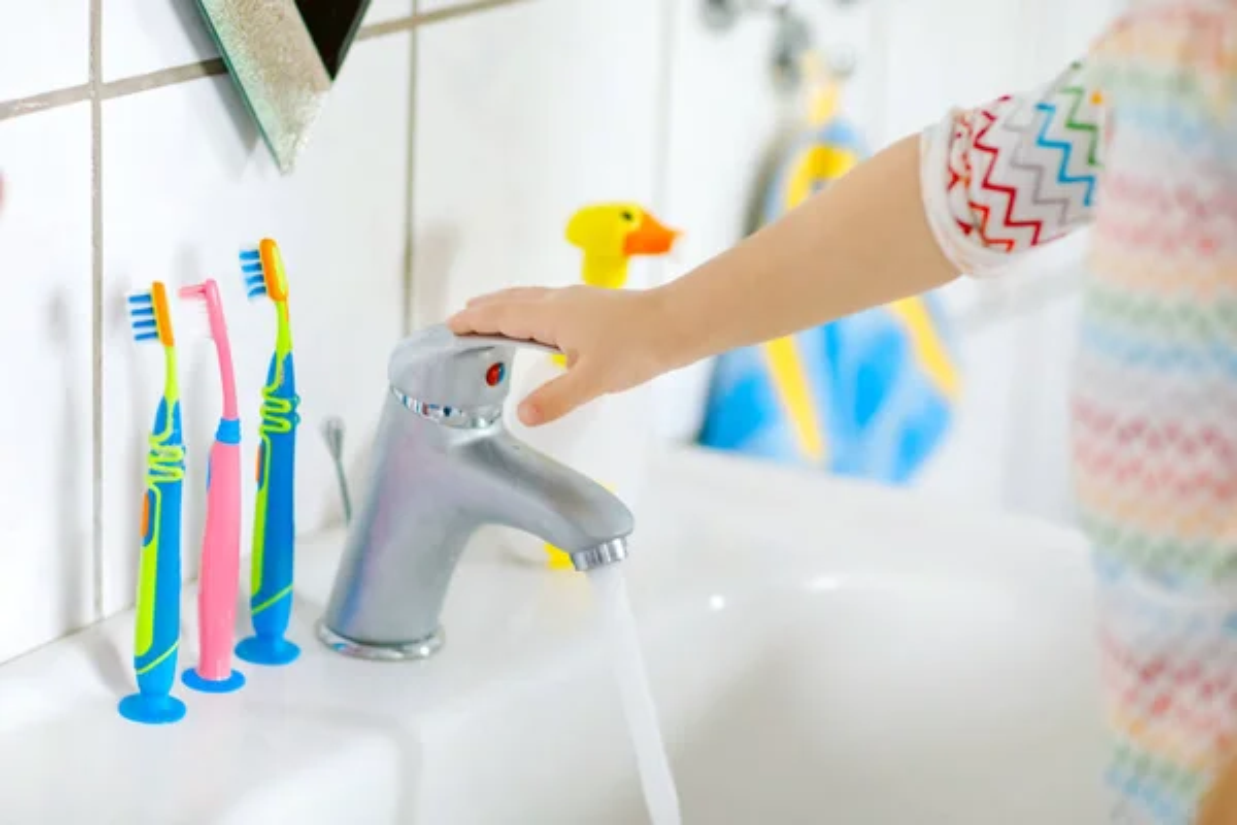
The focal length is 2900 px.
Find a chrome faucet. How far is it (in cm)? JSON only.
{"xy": [450, 496], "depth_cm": 116.6}
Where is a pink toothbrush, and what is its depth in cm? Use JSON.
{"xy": [221, 518], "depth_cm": 114.3}
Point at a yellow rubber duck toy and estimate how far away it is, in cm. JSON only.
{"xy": [613, 260], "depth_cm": 133.2}
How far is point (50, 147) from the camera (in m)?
1.093
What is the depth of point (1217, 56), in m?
0.977
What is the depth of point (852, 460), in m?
1.694
